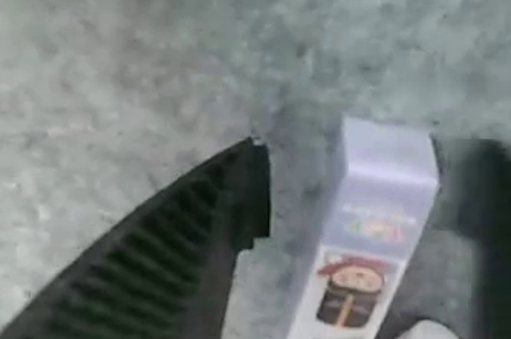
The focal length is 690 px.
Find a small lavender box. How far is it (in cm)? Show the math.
Pixel: (383, 184)
Endpoints: (313, 252), (401, 277)
Apparent size = √((401 − 313)² + (277 − 252)²) = 91 px
True size ≈ 1.6 cm
Distance = focal length × true size ÷ apparent size = 690 × 1.6 ÷ 91 = 12.1 cm
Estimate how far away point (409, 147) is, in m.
0.118
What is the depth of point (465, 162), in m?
0.124
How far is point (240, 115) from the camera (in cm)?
11.9
